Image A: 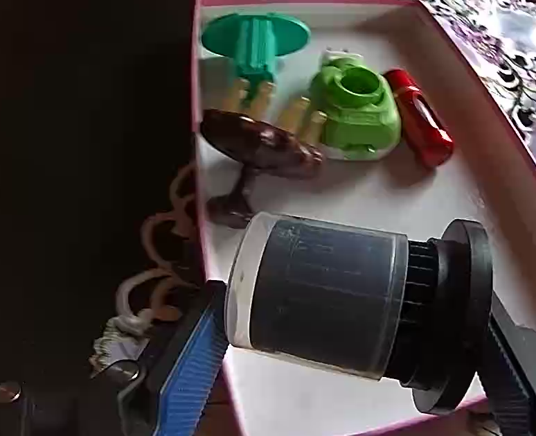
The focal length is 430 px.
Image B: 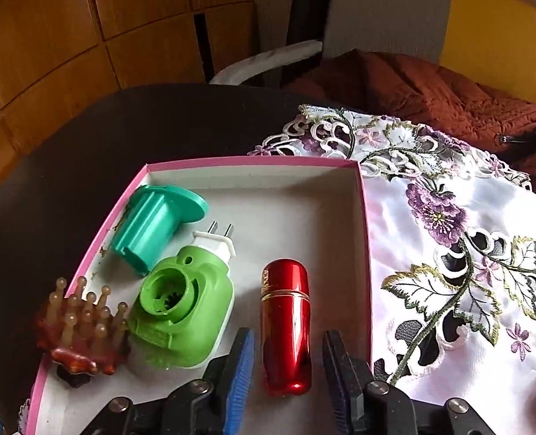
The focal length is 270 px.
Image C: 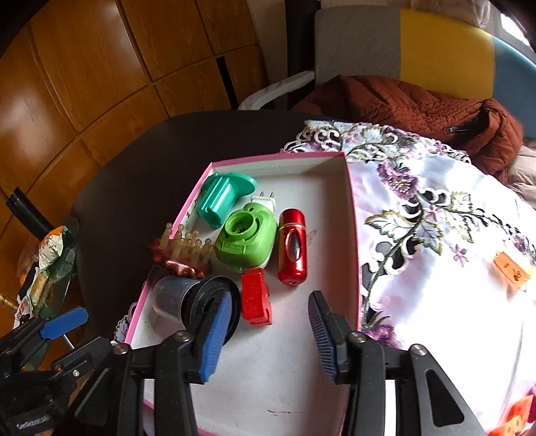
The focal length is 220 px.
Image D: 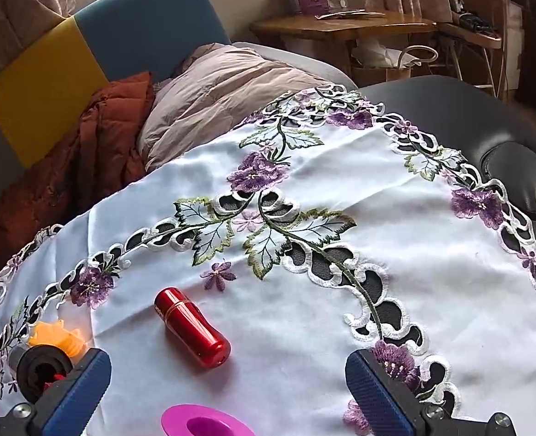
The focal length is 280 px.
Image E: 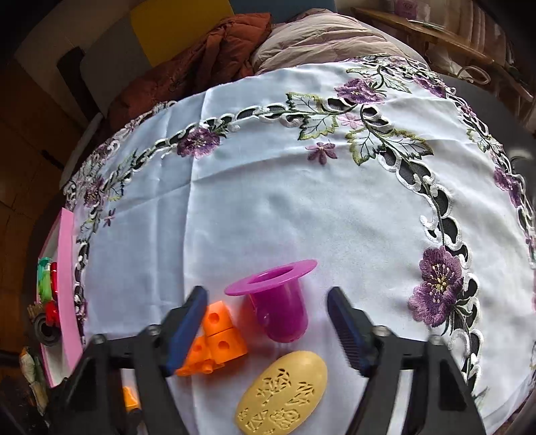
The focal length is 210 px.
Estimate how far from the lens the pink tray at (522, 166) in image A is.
22.4 cm
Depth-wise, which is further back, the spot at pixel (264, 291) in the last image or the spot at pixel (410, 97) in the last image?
The spot at pixel (410, 97) in the last image
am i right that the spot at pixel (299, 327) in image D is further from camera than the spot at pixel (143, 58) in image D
No
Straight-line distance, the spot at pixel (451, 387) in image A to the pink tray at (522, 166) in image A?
19.0 cm
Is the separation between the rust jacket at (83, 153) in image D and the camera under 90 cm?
Yes
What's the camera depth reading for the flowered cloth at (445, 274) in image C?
14.7 cm
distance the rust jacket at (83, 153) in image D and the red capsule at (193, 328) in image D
49.7 cm
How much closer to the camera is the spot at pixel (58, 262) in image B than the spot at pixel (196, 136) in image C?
26.9 cm
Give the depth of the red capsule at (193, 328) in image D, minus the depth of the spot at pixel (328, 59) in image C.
-53.8 cm
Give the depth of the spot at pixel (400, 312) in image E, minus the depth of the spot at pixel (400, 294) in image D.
-6.8 cm
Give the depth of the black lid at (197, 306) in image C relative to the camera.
13.2 cm
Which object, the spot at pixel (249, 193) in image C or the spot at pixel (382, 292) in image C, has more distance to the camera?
The spot at pixel (249, 193) in image C
